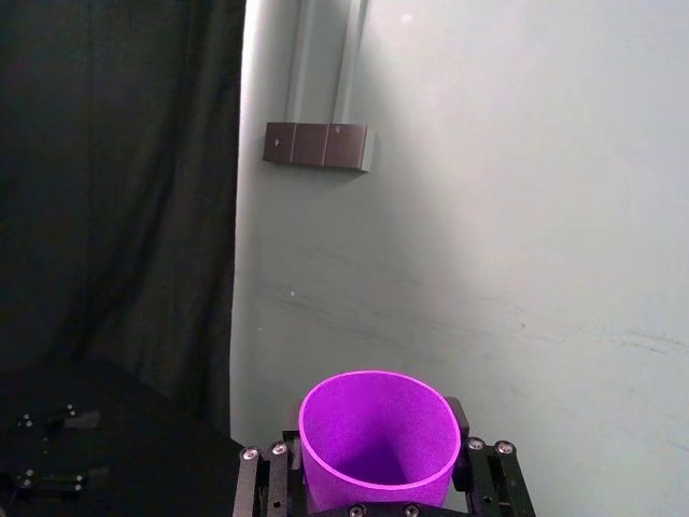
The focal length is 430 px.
how much farther the surface at (172, 166) is than the surface at (616, 218): 0.300 m.
the surface at (241, 349) observed depth: 1.067 m.
camera depth of the surface at (332, 228): 0.910 m.
estimated depth of the surface at (205, 430): 0.693 m.
sensor-to-surface at (128, 310) distance: 0.928 m.
the surface at (129, 239) depth value: 0.889 m.
